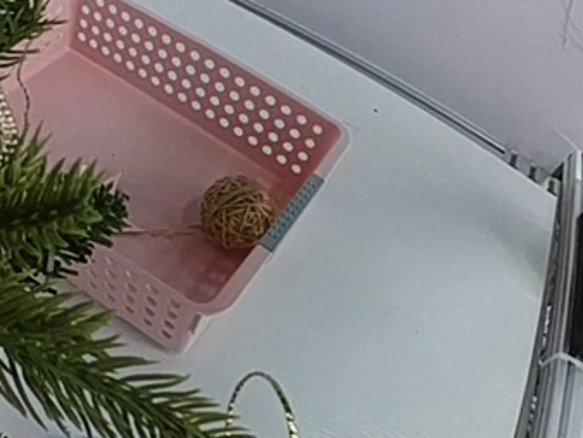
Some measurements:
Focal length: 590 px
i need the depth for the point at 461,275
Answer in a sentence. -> The depth of the point at 461,275 is 518 mm.
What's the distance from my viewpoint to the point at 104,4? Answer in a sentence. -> The camera is separated from the point at 104,4 by 476 mm.
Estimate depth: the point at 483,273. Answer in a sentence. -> Seen from the camera, the point at 483,273 lies at a depth of 530 mm.
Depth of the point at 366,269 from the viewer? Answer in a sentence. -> As far as I can tell, the point at 366,269 is 487 mm from the camera.
